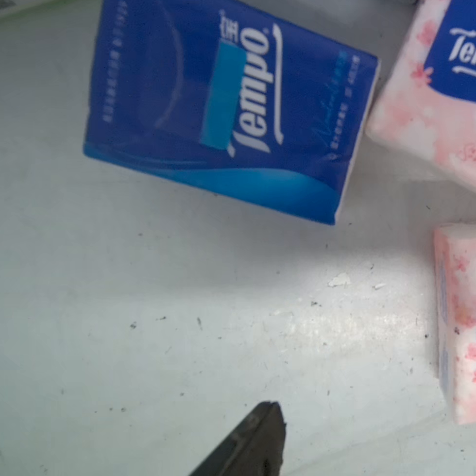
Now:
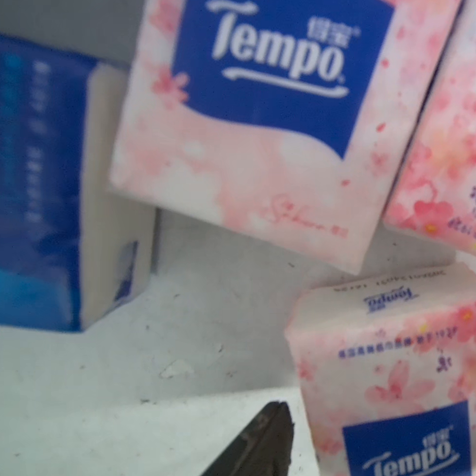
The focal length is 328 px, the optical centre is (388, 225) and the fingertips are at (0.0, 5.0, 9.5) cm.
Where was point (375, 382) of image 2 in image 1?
out of view
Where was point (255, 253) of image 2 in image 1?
[406, 198]
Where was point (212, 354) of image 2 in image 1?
[366, 271]
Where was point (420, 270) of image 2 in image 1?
out of view
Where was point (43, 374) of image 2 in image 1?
[252, 275]
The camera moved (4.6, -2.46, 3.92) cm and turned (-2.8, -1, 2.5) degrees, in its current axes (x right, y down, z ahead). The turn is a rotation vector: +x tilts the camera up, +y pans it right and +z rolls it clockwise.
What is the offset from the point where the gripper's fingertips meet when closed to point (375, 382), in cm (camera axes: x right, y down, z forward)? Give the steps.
In image 1: out of view, so can't triangulate
Depth ≈ 7.0 cm
Right of the camera ≈ -0.3 cm
Down from the camera ≈ 3.1 cm
From the fingertips = (right, down, depth) − fingertips = (-0.3, 3.1, 7.0) − (0.0, 5.0, 9.5) = (-0.3, -1.9, -2.5) cm
Would closing now pinch that exact spot? no
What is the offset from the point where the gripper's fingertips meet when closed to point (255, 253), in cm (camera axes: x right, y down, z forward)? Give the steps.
In image 1: (406, 198)
Lens distortion: small
Corrected for the turn = (406, 198) rotated by (2.8, 1, -2.5) degrees = (410, 181)
Shift in x = 410 − 255 = 155 px
Pixels from centre = 410 − 388 = 22 px
Depth = (focal length × move right − pixels from centre × move ahead) ÷ shift = (328 × 4.6 − 22 × 3.92) ÷ 155 = (1508.8 − 86.24) ÷ 155 = 1422.56 ÷ 155 = 9.2 cm
Right of the camera = (x − centre x) × depth ÷ focal length = (255 − 388) × 9.2 ÷ 328 = -3.7 cm
Down from the camera = (y − centre y) × depth ÷ focal length = (253 − 225) × 9.2 ÷ 328 = 0.8 cm
From the fingertips = (right, down, depth) − fingertips = (-3.7, 0.8, 9.2) − (0.0, 5.0, 9.5) = (-3.7, -4.2, -0.3) cm
Would closing now pinch that exact spot? no
